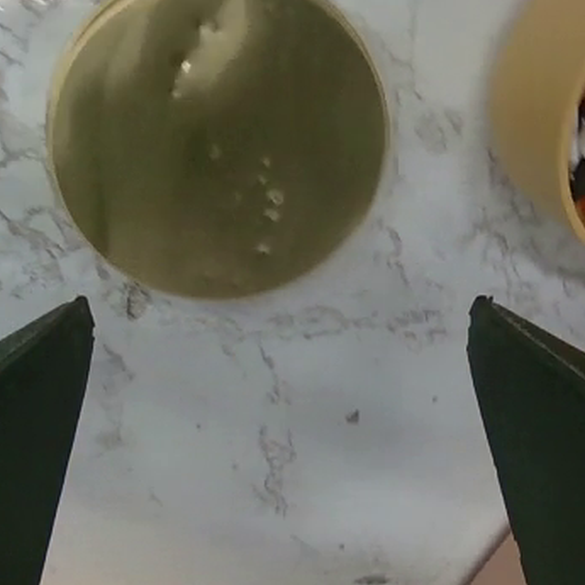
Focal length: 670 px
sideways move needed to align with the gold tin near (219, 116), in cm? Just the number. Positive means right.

-1.4

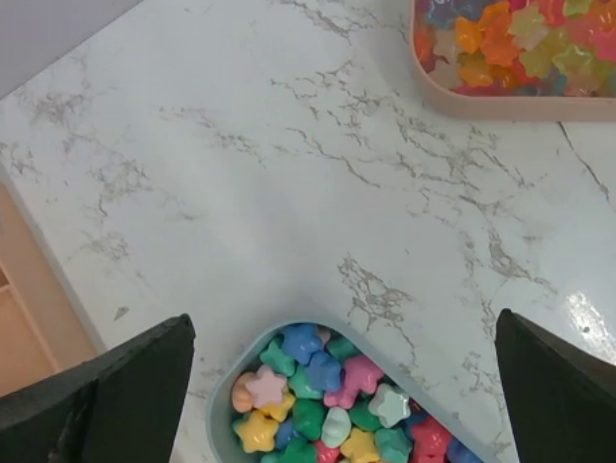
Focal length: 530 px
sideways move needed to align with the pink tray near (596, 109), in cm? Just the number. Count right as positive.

14.0

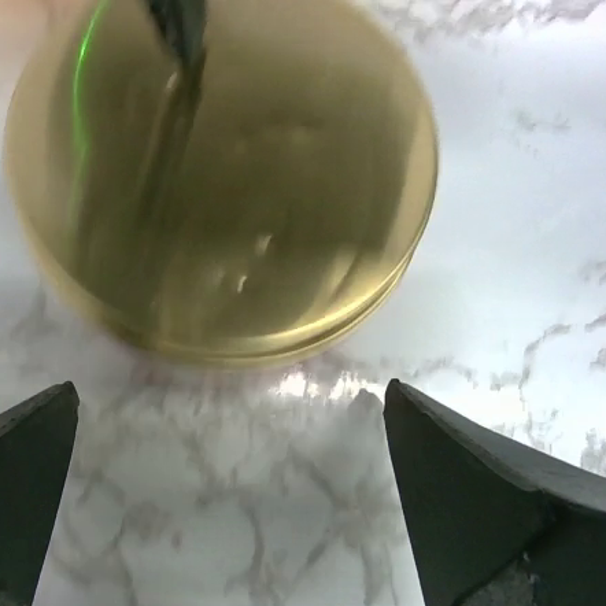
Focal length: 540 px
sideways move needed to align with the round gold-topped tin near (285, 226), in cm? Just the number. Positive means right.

1.1

